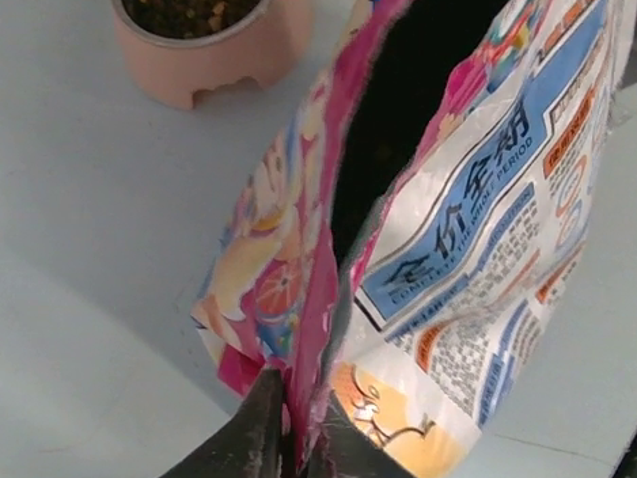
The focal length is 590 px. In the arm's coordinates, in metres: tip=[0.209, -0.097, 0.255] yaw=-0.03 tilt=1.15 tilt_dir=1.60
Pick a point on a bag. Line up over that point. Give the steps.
Bag: pixel (401, 251)
Going straight down, the gripper lands at: (347, 440)
Error right in the picture ≈ 0.029 m
Error up in the picture ≈ 0.040 m
Picture right, in the arm's axes = (cos(yaw), sin(yaw)) = (cos(-0.03), sin(-0.03)) = (1.000, -0.030)
Picture up, in the arm's axes = (-sin(yaw), cos(yaw)) = (0.030, 1.000)
Move = error right · picture right + error up · picture up = 0.029 · (1.000, -0.030) + 0.040 · (0.030, 1.000) = (0.030, 0.039) m
Target = tip + move = (0.209, -0.097) + (0.030, 0.039) = (0.239, -0.058) m
Distance to move = √(0.030² + 0.039²) = 0.049 m
Lined up before moving (within 0.02 m)? 0.049 ≥ 0.02, so no
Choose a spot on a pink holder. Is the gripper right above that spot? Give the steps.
Pink holder: pixel (181, 68)
Going straight down, the gripper lands at: (347, 440)
Error right in the picture ≈ -0.116 m
Error up in the picture ≈ 0.272 m
Picture right, in the arm's axes = (cos(yaw), sin(yaw)) = (cos(-0.03), sin(-0.03)) = (1.000, -0.030)
Picture up, in the arm's axes = (-sin(yaw), cos(yaw)) = (0.030, 1.000)
Move = error right · picture right + error up · picture up = -0.116 · (1.000, -0.030) + 0.272 · (0.030, 1.000) = (-0.108, 0.275) m
Target = tip + move = (0.209, -0.097) + (-0.108, 0.275) = (0.101, 0.178) m
Distance to move = √((-0.108)² + 0.275²) = 0.295 m
Lined up (within 0.02 m)? 0.295 ≥ 0.02, so no
